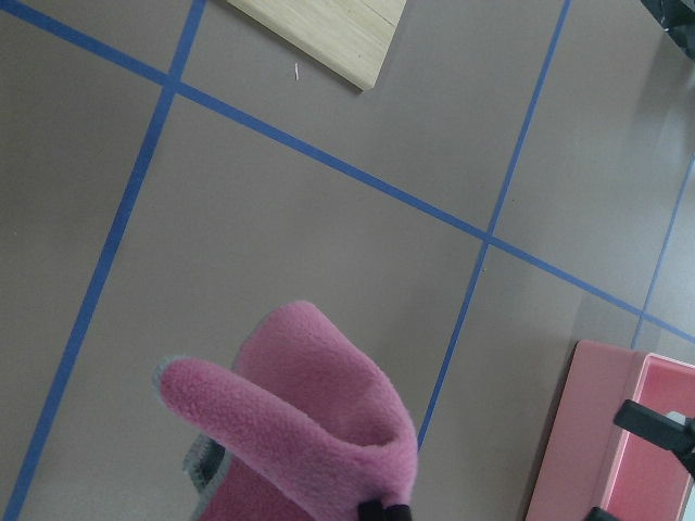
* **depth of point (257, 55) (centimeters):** 43.3
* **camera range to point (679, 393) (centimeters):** 81.5
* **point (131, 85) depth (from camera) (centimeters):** 38.5
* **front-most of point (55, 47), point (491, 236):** point (55, 47)
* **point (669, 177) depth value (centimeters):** 80.8
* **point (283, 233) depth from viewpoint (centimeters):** 46.9
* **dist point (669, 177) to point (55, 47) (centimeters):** 85.2
